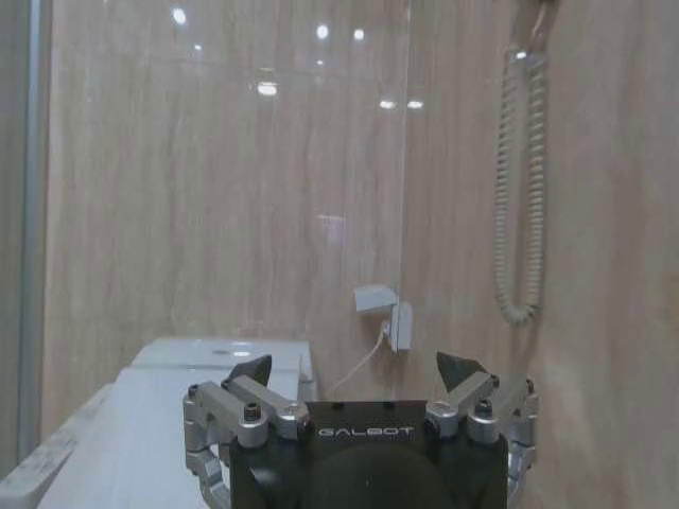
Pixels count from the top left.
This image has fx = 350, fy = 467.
Q: Point x=317, y=281 — depth, in metres?
A: 1.021
Q: distance from point x=229, y=144 to point x=317, y=281, in metres?
A: 0.393
Q: Camera-to-point x=352, y=216 range, in metres?
A: 1.031
Q: Where along the depth axis is point x=229, y=144, counting from the camera, in metres?
A: 0.993
Q: So how far away from us is point x=27, y=278 in this picture, in metres?
A: 0.920
